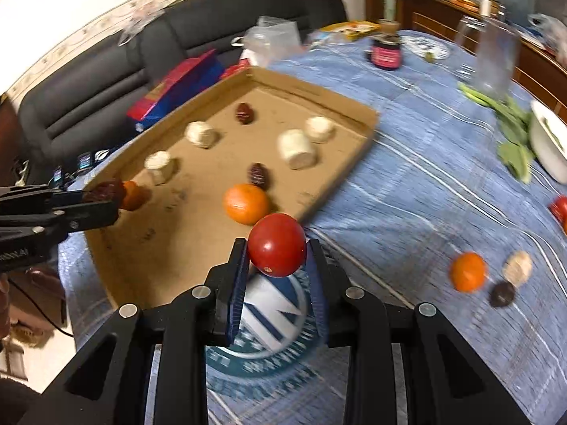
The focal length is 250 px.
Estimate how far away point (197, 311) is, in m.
0.07
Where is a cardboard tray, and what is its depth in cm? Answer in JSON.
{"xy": [159, 249], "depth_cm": 20.6}
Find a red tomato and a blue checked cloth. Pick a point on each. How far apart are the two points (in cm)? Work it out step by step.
Red tomato: pixel (277, 245), depth ≈ 10.7 cm
Blue checked cloth: pixel (432, 193), depth ≈ 20.8 cm
Gap in the image plane ≈ 15.7 cm
Depth gap = 20.8 − 10.7 = 10.1 cm
Straight-line distance = √(gap in the image plane² + depth gap²) = √(15.7² + 10.1²) = 18.7 cm
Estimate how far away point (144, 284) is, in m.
0.19
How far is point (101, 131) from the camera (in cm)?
88.8
